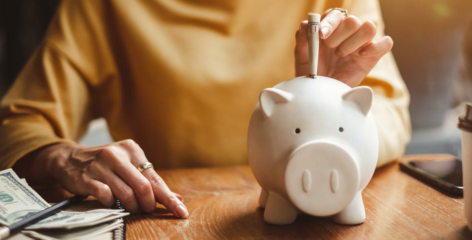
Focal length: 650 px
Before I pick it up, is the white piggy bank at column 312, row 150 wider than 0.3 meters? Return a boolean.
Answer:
False
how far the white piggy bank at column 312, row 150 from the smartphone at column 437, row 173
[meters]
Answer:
~0.313 meters
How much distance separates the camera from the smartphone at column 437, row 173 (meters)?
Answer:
~0.878 meters
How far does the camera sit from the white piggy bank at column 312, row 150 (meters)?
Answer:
~0.638 meters
